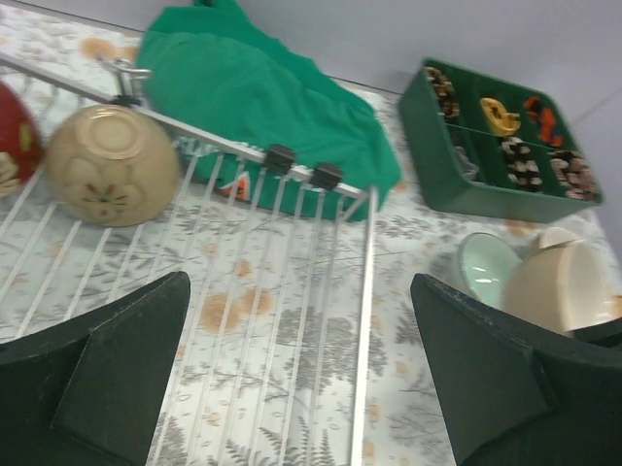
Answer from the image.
### What sign is the beige bowl seen at (113, 164)'s horizontal offset from centre if leftward counts as positive, negative or positive?
Positive

### Which way must the camera pan, left or right, for the pale green bowl seen at (484, 262) to arrive at the middle of the frame?
Right

